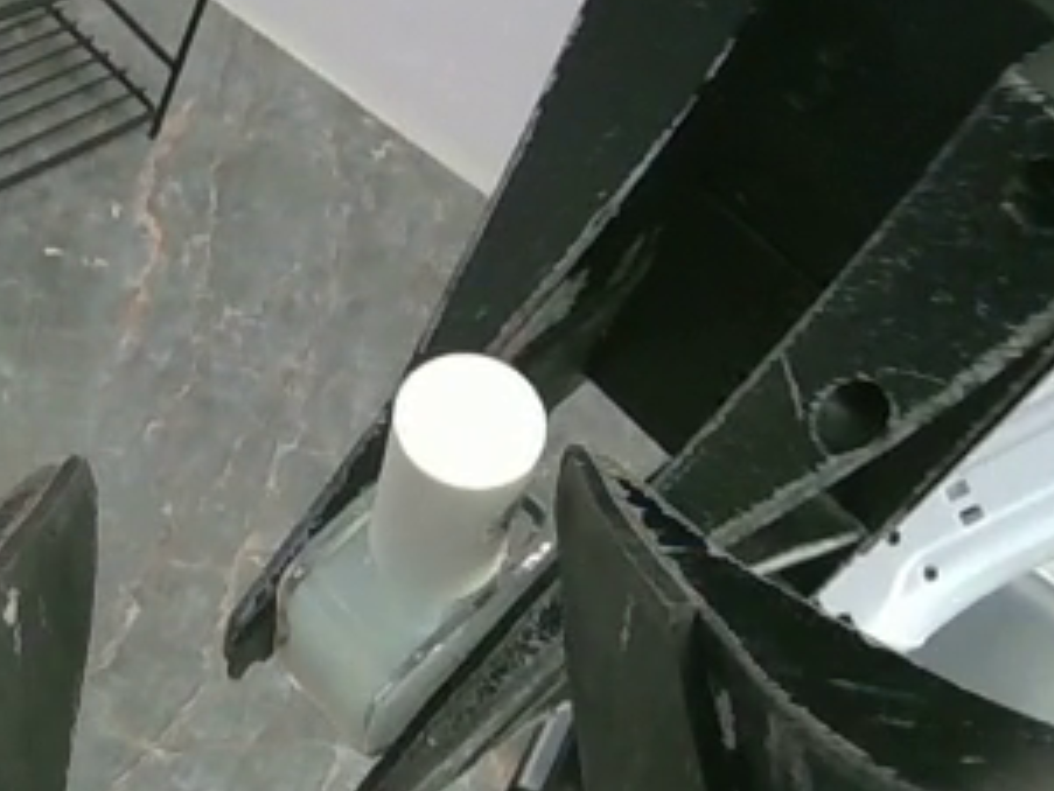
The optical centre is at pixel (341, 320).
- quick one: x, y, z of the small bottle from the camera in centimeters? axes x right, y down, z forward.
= (0.7, 3.3, 16.5)
